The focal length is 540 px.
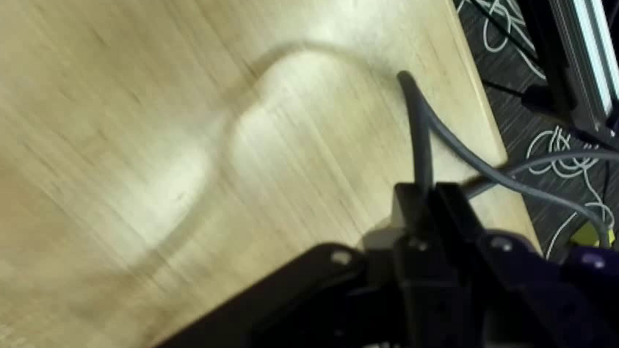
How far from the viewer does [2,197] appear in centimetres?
19.2

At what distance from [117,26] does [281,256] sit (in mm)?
121

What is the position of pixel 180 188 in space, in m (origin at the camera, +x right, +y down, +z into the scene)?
(-0.052, 0.006, 0.218)

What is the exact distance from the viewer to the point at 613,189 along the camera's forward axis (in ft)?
6.696

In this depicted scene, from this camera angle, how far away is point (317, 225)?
0.253 m

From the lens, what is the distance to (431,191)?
162mm

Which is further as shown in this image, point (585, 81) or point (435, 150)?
point (585, 81)

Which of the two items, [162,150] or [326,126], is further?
[326,126]

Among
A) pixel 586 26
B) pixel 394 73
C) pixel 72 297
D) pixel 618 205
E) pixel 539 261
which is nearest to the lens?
pixel 539 261

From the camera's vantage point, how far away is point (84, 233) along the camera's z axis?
0.684ft

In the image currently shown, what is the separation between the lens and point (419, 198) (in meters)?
0.153

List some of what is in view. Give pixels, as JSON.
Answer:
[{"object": "thin grey cable", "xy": [419, 142]}]

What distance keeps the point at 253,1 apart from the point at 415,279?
137mm

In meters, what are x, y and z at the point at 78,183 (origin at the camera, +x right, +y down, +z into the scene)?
(-0.084, 0.004, 0.201)

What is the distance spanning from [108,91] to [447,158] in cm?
16.1

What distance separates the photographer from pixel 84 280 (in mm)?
214

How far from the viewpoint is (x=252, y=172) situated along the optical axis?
9.03 inches

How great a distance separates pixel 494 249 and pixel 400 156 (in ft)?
0.453
